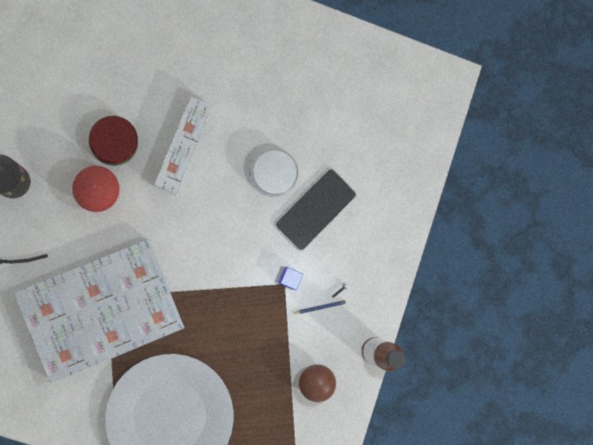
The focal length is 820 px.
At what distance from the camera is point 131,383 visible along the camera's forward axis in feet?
4.66

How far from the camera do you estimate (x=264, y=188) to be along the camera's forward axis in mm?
1456

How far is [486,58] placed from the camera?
2.41 metres

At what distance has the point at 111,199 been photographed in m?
1.38

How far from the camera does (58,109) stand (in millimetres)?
1431

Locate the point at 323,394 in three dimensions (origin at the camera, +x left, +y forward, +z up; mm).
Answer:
(-47, 1430, -298)

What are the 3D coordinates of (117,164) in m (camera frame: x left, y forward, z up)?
(0.313, 1.427, 0.101)

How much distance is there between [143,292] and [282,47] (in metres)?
0.51

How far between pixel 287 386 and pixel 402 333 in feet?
2.95

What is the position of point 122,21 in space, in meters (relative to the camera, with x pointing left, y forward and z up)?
(0.311, 1.458, 0.359)

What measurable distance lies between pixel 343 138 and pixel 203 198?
28.3 cm

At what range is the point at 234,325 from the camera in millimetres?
1470

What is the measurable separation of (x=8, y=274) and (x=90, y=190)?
21.4 centimetres

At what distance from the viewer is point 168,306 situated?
1.42 metres

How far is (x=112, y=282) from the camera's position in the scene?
1.41 meters

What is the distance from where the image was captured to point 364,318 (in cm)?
151.5

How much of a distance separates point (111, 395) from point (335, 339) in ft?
1.35

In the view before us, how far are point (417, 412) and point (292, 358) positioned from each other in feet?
3.12
